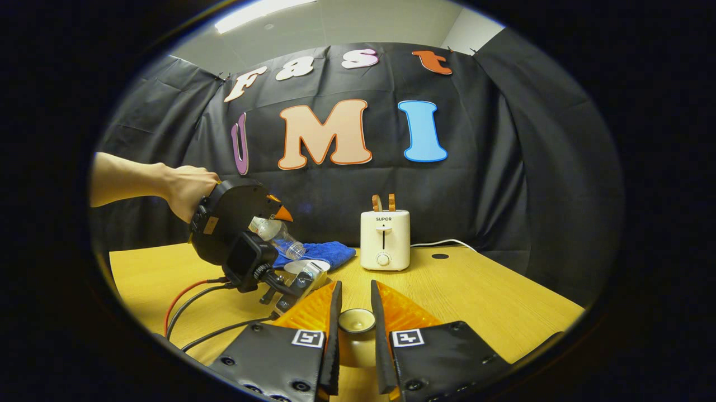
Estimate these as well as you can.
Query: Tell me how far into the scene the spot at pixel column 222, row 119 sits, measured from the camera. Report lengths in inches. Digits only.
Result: 28.8
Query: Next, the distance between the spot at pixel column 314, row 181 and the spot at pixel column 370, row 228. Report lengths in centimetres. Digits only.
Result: 35.9
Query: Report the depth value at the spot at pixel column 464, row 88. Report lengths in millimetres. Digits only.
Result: 533
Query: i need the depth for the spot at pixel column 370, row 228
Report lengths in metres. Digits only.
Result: 0.436
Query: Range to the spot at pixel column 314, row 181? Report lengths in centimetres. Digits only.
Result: 67.5
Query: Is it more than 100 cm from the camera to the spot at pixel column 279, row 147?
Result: no
